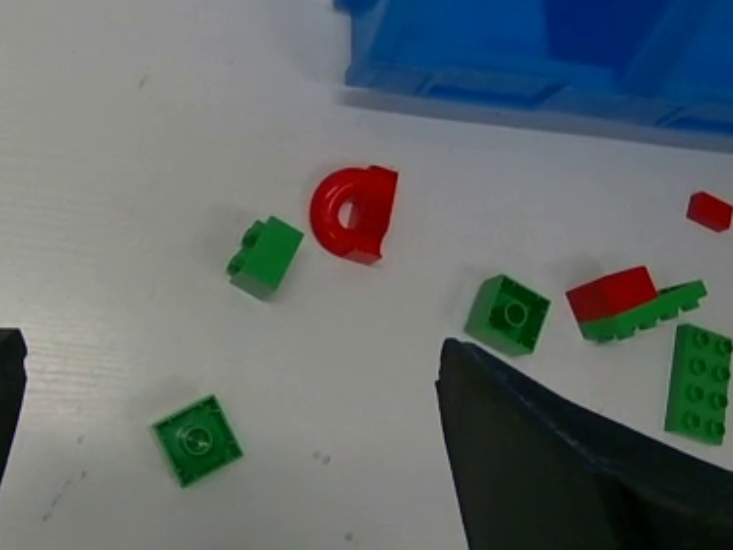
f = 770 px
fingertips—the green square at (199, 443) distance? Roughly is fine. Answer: roughly 216mm
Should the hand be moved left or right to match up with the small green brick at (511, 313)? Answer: From what I can see, right.
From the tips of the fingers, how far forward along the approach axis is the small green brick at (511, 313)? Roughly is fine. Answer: Approx. 158mm.
